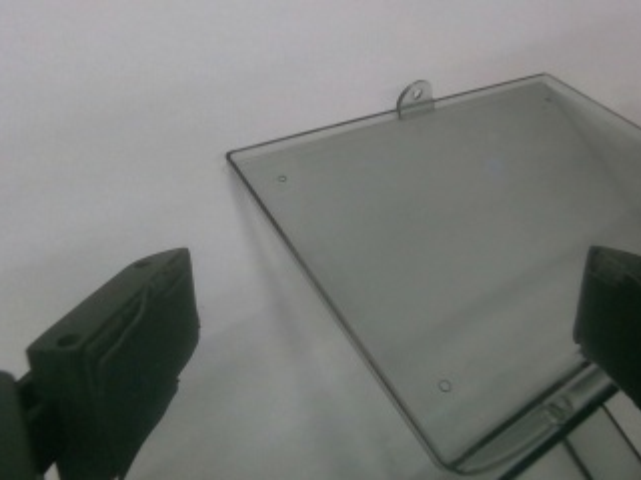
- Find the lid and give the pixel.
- <437, 249>
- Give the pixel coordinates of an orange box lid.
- I can't tell, because I don't see any orange box lid.
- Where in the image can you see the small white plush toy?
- I don't see the small white plush toy anywhere in the frame.
